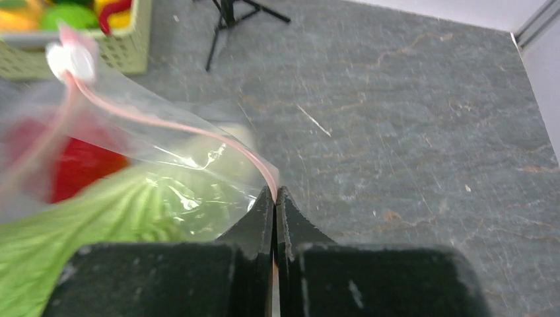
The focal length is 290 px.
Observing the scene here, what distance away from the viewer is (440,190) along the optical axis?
0.38m

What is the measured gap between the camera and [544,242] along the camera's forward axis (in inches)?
14.21

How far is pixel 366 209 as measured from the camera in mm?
359

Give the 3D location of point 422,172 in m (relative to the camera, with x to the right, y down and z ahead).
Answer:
(0.200, 0.017, 0.393)

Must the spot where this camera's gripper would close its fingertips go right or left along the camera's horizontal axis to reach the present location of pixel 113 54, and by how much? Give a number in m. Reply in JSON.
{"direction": "left", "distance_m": 0.225}

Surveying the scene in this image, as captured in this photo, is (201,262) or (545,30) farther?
(545,30)

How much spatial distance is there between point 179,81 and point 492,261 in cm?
48.2

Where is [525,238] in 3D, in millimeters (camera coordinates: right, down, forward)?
(316, 100, 361)

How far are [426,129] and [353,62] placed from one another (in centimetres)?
16.2

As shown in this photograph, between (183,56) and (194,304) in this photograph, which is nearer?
(194,304)

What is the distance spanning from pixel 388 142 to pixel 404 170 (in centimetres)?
4.6

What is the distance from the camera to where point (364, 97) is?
1.468 ft

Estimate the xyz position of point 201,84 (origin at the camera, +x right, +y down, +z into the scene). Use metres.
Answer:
(-0.116, -0.114, 0.430)

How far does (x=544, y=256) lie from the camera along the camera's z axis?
13.86 inches

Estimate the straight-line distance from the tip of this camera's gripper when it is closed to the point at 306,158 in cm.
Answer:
24.0

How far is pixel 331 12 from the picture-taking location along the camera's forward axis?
1.778 feet

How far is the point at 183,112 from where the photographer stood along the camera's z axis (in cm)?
39.3

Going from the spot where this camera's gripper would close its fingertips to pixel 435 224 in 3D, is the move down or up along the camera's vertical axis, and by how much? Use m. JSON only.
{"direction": "down", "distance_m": 0.065}

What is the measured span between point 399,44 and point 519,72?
220mm

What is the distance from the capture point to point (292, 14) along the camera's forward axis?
1.730 feet

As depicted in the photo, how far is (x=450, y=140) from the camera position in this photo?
0.42 meters

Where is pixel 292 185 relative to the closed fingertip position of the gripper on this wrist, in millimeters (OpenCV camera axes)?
(20, 16, 216)

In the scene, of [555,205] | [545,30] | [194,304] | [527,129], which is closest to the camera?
[194,304]

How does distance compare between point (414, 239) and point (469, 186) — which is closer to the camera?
point (414, 239)

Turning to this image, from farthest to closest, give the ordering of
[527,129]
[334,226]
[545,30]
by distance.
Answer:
[545,30]
[527,129]
[334,226]

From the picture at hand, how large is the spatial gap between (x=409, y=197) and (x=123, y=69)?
44.1cm

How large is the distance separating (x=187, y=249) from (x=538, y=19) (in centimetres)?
77.6
